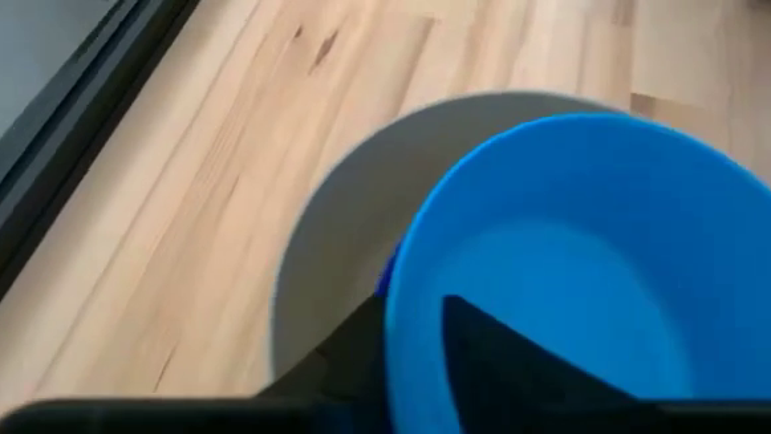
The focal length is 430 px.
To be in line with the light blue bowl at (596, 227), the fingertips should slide 5.7 cm right.
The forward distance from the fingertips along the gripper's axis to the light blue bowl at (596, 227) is 2.9 cm.
